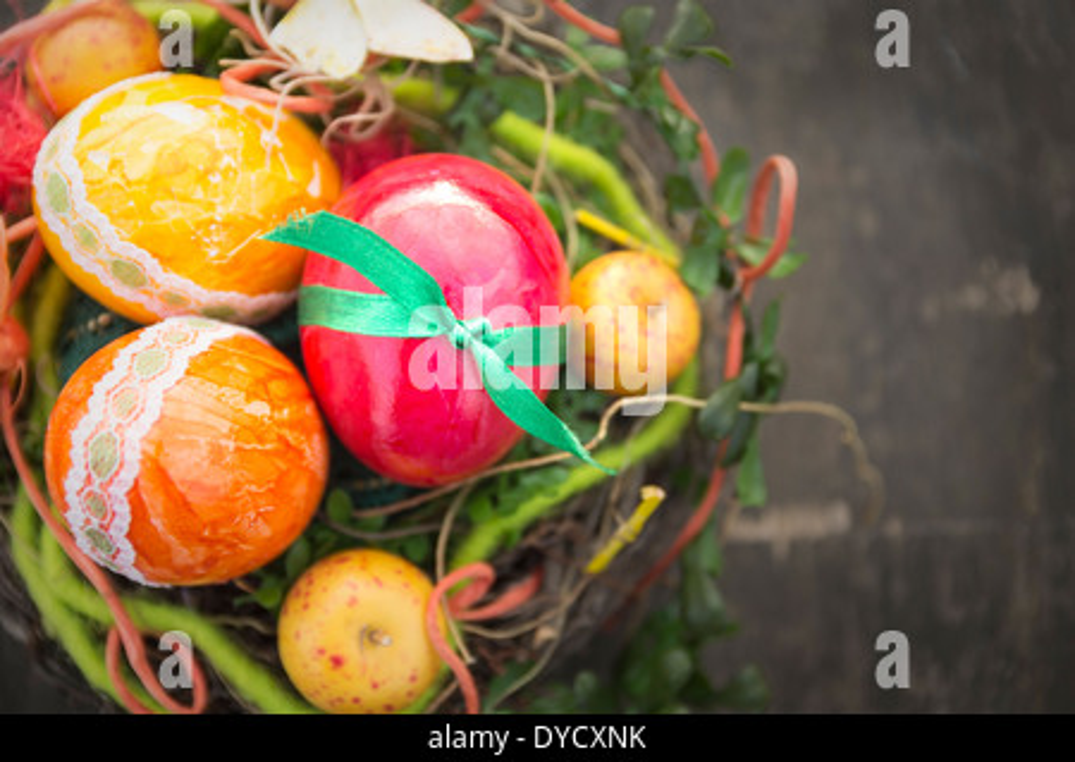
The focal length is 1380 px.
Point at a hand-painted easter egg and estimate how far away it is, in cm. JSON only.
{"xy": [474, 278], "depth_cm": 23.8}
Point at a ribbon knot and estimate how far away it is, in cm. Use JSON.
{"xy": [426, 318], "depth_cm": 23.2}
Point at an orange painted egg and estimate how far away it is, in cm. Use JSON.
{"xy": [180, 199], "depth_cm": 23.7}
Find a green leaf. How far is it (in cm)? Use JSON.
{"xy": [732, 185], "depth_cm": 28.7}
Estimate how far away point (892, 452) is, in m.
0.367
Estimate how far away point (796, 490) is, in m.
0.367
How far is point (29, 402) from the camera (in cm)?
26.0
